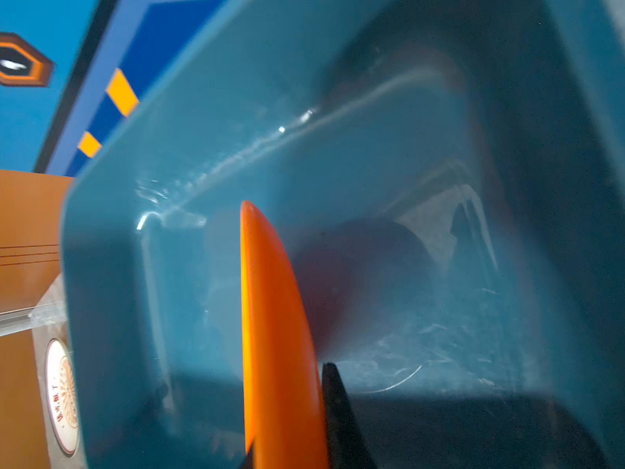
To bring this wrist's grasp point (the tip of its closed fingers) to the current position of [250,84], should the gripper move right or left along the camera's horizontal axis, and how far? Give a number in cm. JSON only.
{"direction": "left", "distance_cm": 2.9}

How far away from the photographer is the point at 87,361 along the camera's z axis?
23.4 centimetres

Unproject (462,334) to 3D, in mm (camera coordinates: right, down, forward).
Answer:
(70, 44, 126)

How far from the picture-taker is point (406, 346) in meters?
0.14

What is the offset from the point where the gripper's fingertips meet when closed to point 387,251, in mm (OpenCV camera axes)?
(43, -39, 47)

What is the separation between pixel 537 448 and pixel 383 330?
0.234ft

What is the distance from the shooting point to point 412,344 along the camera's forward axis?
5.45 inches

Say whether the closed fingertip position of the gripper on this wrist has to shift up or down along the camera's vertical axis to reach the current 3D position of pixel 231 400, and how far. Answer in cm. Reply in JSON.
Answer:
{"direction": "down", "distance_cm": 8.0}

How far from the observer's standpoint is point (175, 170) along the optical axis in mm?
204

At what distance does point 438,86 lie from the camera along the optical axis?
12.1 centimetres

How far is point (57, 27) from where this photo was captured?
171 millimetres

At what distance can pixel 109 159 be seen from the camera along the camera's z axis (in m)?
0.18

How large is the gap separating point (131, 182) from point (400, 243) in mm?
215

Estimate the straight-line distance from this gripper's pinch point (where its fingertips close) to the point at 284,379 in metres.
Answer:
0.03

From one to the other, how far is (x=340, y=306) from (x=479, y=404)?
77 mm

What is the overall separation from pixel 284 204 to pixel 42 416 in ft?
2.83

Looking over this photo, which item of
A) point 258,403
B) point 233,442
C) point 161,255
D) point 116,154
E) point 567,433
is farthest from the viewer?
point 161,255

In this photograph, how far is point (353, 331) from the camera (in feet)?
0.51

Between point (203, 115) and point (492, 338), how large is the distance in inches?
7.19

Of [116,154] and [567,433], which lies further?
[116,154]

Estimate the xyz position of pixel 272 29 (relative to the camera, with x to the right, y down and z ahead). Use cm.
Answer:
(-1.6, -7.8, 10.4)

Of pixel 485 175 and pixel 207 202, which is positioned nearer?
pixel 485 175

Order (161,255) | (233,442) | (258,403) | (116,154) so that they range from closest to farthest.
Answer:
(258,403)
(116,154)
(233,442)
(161,255)

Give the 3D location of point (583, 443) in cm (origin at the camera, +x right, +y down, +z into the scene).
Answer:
(9.9, 7.1, 10.1)

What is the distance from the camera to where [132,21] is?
0.18 metres

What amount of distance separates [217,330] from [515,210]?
0.22 meters

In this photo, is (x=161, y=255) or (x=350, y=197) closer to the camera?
(x=350, y=197)
